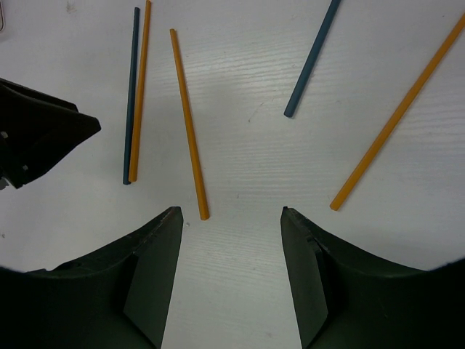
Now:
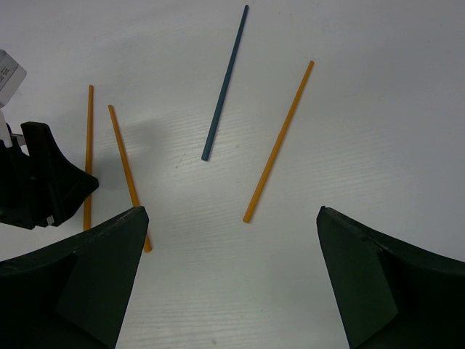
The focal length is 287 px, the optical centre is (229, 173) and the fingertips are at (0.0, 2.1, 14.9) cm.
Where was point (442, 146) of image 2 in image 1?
out of view
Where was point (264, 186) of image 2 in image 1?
[369, 165]
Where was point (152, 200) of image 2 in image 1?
[215, 159]
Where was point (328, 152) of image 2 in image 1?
out of view
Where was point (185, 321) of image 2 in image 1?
[240, 304]
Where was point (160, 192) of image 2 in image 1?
[225, 150]
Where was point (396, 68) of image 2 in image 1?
out of view
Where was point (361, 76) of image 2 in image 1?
out of view
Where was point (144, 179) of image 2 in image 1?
[207, 131]
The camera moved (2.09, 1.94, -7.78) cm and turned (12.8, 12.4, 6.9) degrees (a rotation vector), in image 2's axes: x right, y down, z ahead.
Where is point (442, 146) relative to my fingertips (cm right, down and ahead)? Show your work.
Match in image 1: out of view, so can't triangulate
Estimated depth ≈ 27.0 cm
Right of the camera ≈ 20.3 cm
Down from the camera ≈ -2.6 cm
From the fingertips = (right, down, depth) − fingertips = (20.3, -2.6, 27.0) − (0.0, 2.1, 14.9) = (20.3, -4.7, 12.1) cm
Would the fingertips close on that exact spot? no
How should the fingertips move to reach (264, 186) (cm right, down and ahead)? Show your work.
Match in image 1: (369, 165)
Lens distortion: small
Without the rotation = (369, 165) rotated by (-12.8, -12.4, -6.9) degrees = (302, 216)
Disparity in x = 302 − 264 = 38 px
Pixels from centre = 302 − 229 = 73 px
Depth = (focal length × move right − pixels from centre × move ahead) ÷ disparity = (287 × 2.09 − 73 × (-7.78)) ÷ 38 = (599.83 − (-567.94)) ÷ 38 = 1167.77 ÷ 38 = 30.7 cm
Right of the camera = (x − centre x) × depth ÷ focal length = (264 − 229) × 30.7 ÷ 287 = 3.7 cm
Down from the camera = (y − centre y) × depth ÷ focal length = (186 − 173) × 30.7 ÷ 287 = 1.4 cm
From the fingertips = (right, down, depth) − fingertips = (3.7, 1.4, 30.7) − (0.0, 2.1, 14.9) = (3.7, -0.7, 15.8) cm
Would the fingertips close on that exact spot? no
